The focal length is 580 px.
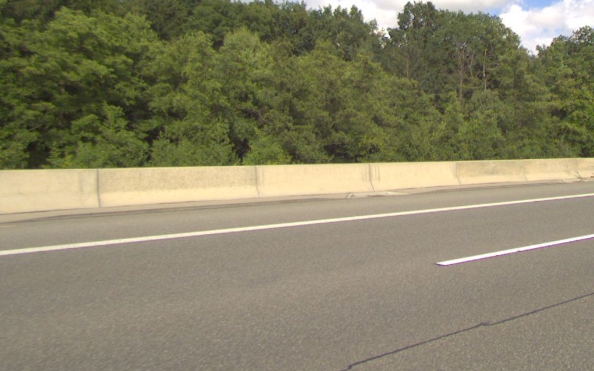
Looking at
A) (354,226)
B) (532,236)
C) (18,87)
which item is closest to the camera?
(532,236)

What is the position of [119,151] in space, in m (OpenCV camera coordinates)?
(-9.80, -1.90, 34.29)

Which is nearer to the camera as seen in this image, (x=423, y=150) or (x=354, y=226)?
(x=354, y=226)

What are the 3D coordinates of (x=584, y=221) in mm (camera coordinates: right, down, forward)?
(5272, 652, 10052)

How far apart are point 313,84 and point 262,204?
97.6 ft

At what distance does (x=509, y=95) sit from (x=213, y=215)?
5645 centimetres

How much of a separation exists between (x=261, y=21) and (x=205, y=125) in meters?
32.6

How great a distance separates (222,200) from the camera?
13.0m

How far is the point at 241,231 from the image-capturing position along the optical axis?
9300 millimetres

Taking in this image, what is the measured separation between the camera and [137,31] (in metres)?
51.8

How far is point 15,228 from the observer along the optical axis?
10017 mm

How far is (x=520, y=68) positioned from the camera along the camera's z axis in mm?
58025

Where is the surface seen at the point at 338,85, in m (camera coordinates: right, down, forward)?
(3.01, -6.92, 41.04)

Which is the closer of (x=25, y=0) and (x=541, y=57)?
(x=25, y=0)

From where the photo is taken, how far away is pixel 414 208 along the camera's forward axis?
12.1 meters

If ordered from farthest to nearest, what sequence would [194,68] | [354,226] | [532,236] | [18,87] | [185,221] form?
1. [194,68]
2. [18,87]
3. [185,221]
4. [354,226]
5. [532,236]

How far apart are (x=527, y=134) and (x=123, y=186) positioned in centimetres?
5576

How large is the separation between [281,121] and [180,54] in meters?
9.84

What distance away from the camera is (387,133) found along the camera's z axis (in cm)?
4781

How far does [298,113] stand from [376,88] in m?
13.6

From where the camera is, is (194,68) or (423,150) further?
(423,150)

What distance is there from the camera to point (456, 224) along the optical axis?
983 cm

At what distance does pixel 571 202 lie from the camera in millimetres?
13193
